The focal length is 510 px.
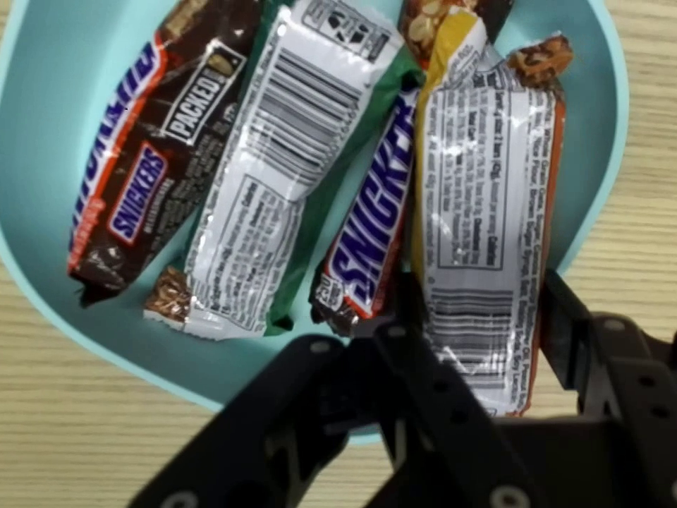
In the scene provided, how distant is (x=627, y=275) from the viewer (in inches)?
7.80

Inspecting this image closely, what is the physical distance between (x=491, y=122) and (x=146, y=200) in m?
0.109

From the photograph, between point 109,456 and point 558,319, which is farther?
point 109,456

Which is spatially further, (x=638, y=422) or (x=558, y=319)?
(x=558, y=319)

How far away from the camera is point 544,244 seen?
0.455 feet

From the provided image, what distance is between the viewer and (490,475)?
71mm

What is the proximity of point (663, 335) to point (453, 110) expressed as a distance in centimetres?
14.8

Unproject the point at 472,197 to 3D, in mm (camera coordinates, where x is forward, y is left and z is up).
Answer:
(136, -36, 15)

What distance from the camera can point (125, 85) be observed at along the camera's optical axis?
0.160 meters

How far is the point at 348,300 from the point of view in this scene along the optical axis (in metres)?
0.170

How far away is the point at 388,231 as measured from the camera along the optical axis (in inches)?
6.29

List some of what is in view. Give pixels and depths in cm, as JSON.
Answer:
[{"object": "green-and-silver bar", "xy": [264, 205], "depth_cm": 16.1}, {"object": "turquoise dish", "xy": [5, 226], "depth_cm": 17.6}]

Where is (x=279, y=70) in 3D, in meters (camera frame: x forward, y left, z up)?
(0.144, 0.016, 0.051)

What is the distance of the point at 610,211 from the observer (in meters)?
0.191

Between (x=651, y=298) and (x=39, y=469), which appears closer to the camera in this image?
(x=651, y=298)

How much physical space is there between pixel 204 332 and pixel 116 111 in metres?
0.086

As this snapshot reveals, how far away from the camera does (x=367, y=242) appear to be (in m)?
0.163

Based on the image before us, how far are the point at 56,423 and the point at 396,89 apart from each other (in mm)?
199
